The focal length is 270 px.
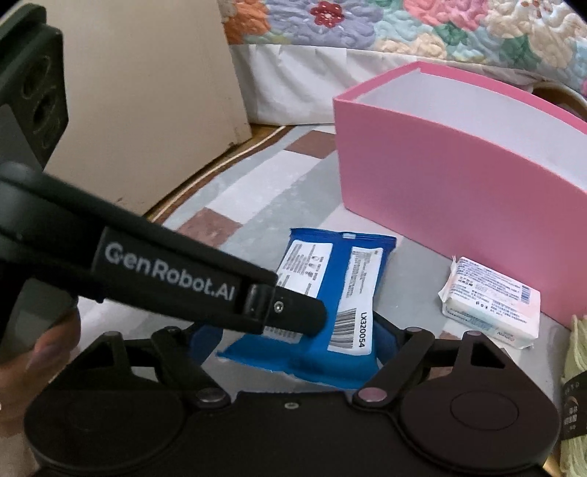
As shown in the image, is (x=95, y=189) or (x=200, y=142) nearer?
(x=95, y=189)

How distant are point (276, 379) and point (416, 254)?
14.6cm

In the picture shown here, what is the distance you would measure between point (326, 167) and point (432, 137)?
17.9 cm

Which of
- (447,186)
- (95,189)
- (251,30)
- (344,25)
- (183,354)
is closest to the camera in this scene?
(183,354)

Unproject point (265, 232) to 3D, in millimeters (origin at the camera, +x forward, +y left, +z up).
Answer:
(254, 25, 20)

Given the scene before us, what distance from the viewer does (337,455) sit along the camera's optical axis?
0.131 feet

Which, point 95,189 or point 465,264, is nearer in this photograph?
point 465,264

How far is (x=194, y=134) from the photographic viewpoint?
323mm

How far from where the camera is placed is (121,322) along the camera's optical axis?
0.699 ft

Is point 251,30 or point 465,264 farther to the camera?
point 251,30

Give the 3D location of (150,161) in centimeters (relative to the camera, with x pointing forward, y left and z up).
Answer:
(29.0, 17.3, 11.2)

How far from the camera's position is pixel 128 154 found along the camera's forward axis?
26.2 cm

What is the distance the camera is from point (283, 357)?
0.438 feet

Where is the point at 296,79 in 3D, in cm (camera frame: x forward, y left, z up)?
(35.2, -0.7, 26.2)

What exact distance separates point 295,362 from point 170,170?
11.59 inches

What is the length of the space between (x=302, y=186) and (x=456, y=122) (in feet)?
0.723

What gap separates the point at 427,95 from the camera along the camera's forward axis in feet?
0.907

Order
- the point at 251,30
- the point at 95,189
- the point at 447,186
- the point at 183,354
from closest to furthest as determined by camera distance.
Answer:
the point at 183,354
the point at 447,186
the point at 95,189
the point at 251,30

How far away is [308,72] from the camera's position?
1.117 feet

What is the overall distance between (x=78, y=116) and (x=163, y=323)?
0.759 ft

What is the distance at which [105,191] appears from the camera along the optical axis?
25.7 cm

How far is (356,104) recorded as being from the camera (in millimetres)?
161
